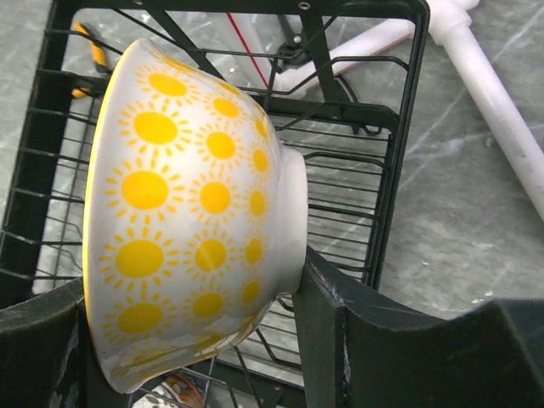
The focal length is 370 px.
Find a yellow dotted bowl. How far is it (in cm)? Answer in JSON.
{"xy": [197, 208], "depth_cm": 8.9}
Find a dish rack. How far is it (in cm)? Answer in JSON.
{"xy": [347, 132], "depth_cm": 40.3}
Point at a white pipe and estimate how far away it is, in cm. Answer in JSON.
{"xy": [452, 36], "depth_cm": 35.3}
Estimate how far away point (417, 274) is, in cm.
37.2
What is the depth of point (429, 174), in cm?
37.7
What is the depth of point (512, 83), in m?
0.362
